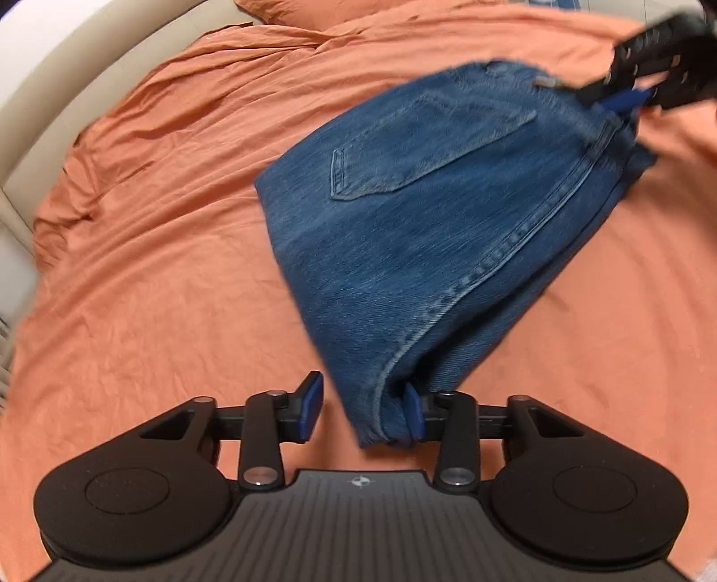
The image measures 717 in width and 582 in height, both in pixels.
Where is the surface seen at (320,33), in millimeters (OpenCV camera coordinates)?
(-100, -699, 660)

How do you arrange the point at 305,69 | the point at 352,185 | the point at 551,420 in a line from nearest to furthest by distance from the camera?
1. the point at 551,420
2. the point at 352,185
3. the point at 305,69

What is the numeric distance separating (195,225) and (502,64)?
1.232 ft

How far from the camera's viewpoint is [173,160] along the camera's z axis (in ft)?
1.693

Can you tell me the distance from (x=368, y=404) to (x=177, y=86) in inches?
35.03

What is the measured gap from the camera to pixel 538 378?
143 millimetres

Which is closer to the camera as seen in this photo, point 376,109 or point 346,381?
point 346,381

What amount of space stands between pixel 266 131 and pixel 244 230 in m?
0.196

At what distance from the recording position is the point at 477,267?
16.0cm

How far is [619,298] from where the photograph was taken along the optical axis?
0.469ft

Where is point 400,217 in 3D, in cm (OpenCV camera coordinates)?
(2.5, -4.8, 18.9)

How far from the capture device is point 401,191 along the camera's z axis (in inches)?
7.74

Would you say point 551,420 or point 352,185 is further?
point 352,185

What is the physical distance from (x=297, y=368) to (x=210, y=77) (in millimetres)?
807

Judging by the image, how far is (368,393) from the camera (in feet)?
0.474

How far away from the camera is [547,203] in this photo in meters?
0.168

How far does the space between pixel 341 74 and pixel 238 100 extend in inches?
10.15

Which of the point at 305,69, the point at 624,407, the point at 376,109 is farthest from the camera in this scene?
the point at 305,69

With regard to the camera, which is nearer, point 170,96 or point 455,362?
point 455,362

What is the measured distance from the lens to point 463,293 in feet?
0.503

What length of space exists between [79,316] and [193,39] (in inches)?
40.03

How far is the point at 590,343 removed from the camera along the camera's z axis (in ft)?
0.458

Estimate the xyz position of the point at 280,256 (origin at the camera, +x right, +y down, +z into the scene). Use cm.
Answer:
(-5.5, -3.0, 22.8)
